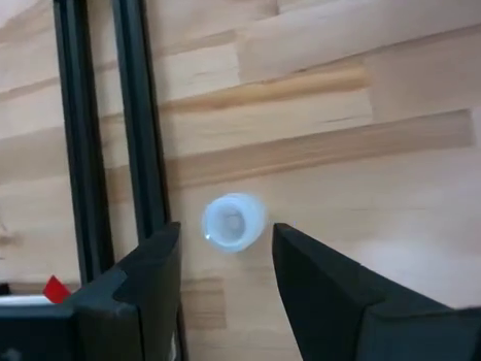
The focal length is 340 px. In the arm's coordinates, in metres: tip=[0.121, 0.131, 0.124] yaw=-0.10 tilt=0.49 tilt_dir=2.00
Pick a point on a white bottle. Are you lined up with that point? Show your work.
White bottle: at (233, 221)
Spot straight below the gripper: (255, 221)
Gap right in the image ~ -0.011 m
Gap up in the image ~ 0.001 m
Image right, in the arm's axes = (cos(yaw), sin(yaw)) = (cos(-0.10), sin(-0.10)) = (0.995, -0.100)
Image up, in the arm's axes = (-sin(yaw), cos(yaw)) = (0.100, 0.995)
Move = gap right * image right + gap up * image up = -0.011 * (0.995, -0.100) + 0.001 * (0.100, 0.995) = (-0.011, 0.002) m
Target = tip + move = (0.121, 0.131) + (-0.011, 0.002) = (0.110, 0.133) m
Distance to move = sqrt((-0.011)**2 + 0.002**2) = 0.011 m
Lined up (within 0.02 m)? 0.011 < 0.02, so yes
